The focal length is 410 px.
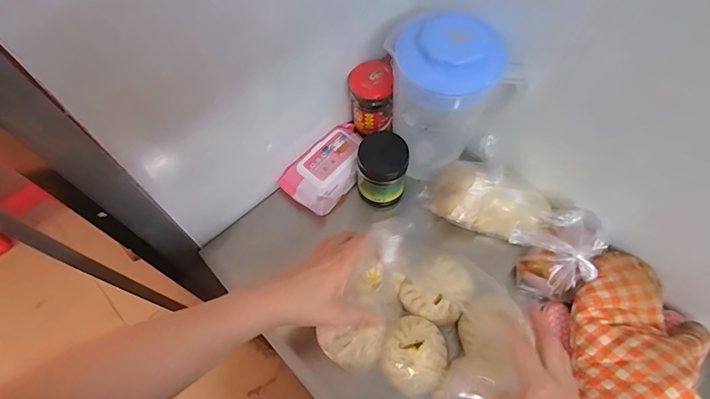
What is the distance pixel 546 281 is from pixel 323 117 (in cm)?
37.8

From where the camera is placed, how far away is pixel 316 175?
60.5 cm

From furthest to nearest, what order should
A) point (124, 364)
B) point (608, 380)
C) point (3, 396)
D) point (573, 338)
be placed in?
point (573, 338) > point (608, 380) > point (124, 364) > point (3, 396)

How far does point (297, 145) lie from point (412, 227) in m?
0.224

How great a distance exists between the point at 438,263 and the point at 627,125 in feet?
1.051

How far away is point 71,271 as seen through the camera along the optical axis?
1.596 m

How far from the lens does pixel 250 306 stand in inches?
15.46

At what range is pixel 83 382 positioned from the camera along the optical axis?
0.301m

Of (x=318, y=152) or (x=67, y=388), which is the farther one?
(x=318, y=152)

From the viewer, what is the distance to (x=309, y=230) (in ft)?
2.067

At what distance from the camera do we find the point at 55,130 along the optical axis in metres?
0.372

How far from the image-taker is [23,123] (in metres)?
0.344

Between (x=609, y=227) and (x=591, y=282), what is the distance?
3.61 inches

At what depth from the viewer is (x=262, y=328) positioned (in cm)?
39.1

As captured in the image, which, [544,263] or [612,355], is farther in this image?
[544,263]

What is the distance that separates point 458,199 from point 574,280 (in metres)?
0.179

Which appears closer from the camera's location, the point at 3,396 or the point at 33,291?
the point at 3,396

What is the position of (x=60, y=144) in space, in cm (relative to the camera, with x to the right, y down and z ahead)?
(-28.0, -5.3, 38.7)

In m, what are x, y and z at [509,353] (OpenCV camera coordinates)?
(0.147, 0.146, 0.393)

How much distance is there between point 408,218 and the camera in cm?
66.7

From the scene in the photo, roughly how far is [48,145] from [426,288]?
43.4cm

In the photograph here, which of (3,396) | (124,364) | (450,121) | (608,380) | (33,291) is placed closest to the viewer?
(3,396)

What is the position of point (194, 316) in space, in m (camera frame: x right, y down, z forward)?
(-0.145, 0.105, 0.369)
